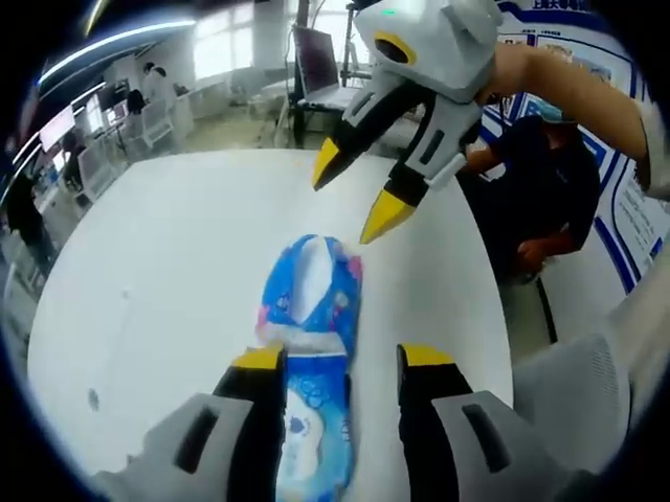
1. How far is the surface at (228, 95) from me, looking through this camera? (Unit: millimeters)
~3017 millimeters
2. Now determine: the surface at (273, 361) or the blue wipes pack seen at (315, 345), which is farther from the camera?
the blue wipes pack seen at (315, 345)
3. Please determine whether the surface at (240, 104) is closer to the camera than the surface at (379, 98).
no
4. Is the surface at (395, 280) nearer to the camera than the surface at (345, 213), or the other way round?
the surface at (395, 280)
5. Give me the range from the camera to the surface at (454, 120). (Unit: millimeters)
~110 millimeters
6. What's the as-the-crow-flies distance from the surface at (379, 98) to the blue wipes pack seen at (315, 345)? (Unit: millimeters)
~221 millimeters
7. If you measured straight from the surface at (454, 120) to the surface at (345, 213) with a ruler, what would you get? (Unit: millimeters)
~270 millimeters
